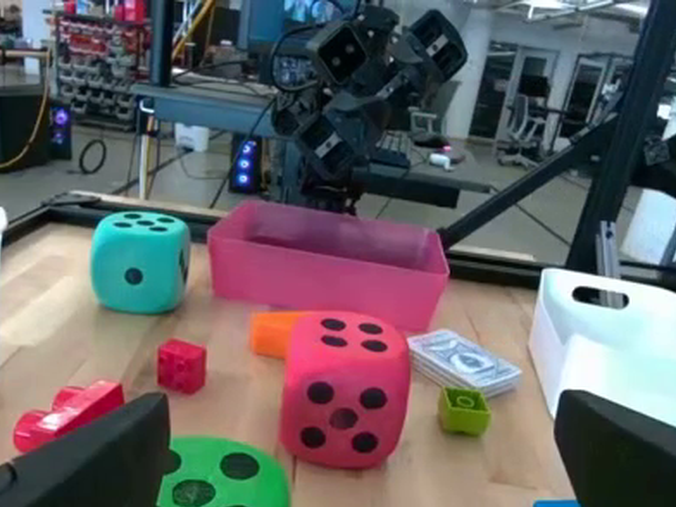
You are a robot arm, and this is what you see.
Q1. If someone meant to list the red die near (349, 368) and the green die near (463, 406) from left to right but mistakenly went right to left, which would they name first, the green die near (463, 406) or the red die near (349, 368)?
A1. the green die

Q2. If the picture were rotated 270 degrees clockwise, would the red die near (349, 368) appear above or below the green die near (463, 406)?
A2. below

